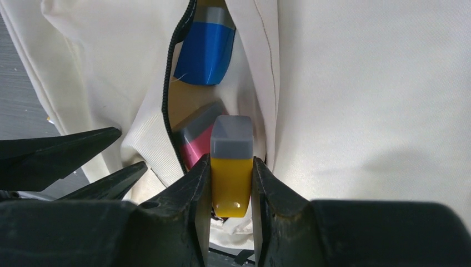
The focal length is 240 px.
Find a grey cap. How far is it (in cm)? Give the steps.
Location: (232, 139)
Edges: (211, 137), (252, 137)
Apparent size = 252 - 211 = 41 px
True size ≈ 2.1 cm
Distance from the camera = focal length * true size / apparent size = 240 * 2.1 / 41 = 12.3 cm
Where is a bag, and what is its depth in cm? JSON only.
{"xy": [361, 83], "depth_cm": 15.5}
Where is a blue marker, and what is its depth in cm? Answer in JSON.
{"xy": [205, 53], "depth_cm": 16.5}
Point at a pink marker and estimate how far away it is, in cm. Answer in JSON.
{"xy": [194, 142], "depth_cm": 15.0}
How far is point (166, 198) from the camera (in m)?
0.081
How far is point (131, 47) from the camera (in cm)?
17.9
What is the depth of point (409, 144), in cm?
15.5
